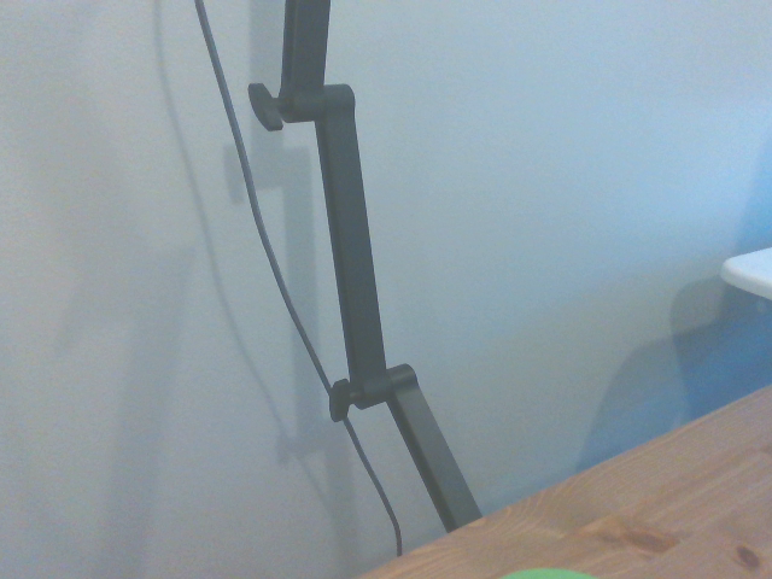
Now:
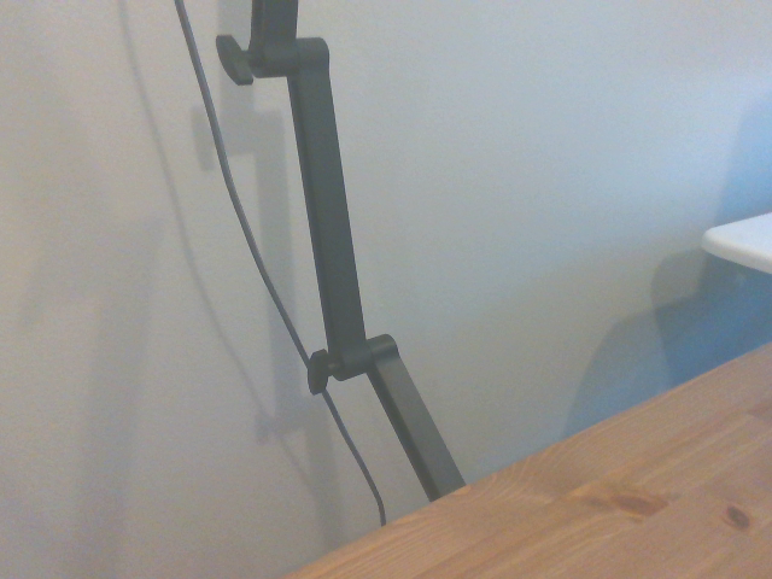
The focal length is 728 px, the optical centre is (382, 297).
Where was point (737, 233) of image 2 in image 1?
[756, 264]
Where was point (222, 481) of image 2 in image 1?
[244, 502]
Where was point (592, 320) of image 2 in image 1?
[611, 346]
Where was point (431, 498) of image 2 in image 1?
[447, 529]
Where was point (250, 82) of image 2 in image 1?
[280, 128]
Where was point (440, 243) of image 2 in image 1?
[460, 271]
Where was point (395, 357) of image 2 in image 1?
[414, 387]
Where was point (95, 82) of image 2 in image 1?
[133, 122]
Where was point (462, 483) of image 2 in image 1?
[478, 514]
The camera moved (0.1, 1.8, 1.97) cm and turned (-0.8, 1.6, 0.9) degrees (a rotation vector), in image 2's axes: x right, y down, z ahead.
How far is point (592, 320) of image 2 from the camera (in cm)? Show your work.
In image 1: (611, 346)
Lens distortion: small
Corrected for the turn = (611, 346) rotated by (0.8, -1.6, -0.9) degrees = (589, 332)
Shift in y = 332 − 320 = 12 px
Pixels from centre = 332 − 297 = 35 px
Depth = (focal length × move down − pixels from centre × move ahead) / shift = (728 × 1.8 − 35 × 1.97) / 12 = (1310.4 − 68.95) / 12 = 1241.45 / 12 = 103.5 cm
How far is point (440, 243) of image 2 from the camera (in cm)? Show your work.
In image 1: (460, 271)
Lens distortion: small
Corrected for the turn = (460, 271) rotated by (0.8, -1.6, -0.9) degrees = (439, 260)
Shift in y = 260 − 243 = 17 px
Pixels from centre = 260 − 297 = -37 px
Depth = (focal length × move down − pixels from centre × move ahead) / shift = (728 × 1.8 − (-37) × 1.97) / 17 = (1310.4 − (-72.89)) / 17 = 1383.29 / 17 = 81.4 cm
